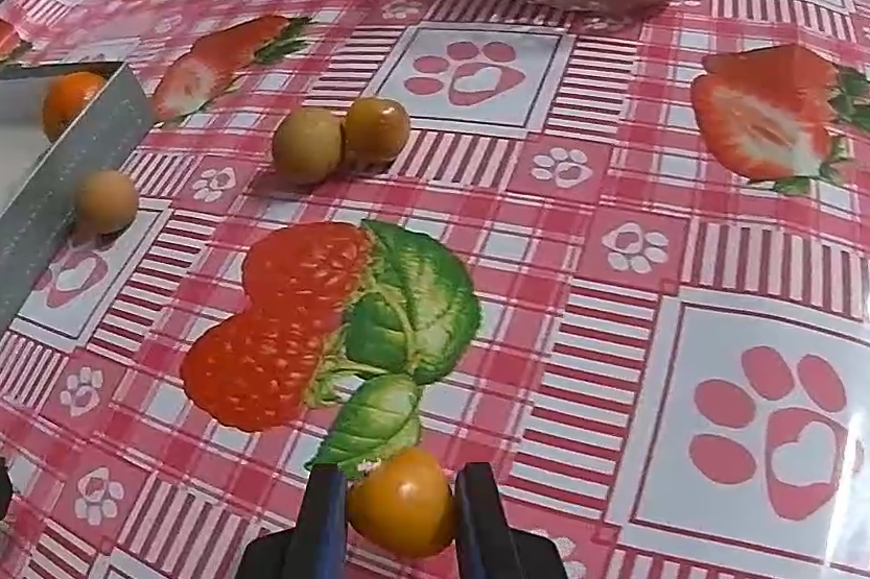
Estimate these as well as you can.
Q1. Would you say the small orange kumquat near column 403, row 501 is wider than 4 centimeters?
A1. no

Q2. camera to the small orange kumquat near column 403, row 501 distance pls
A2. around 10.9 centimeters

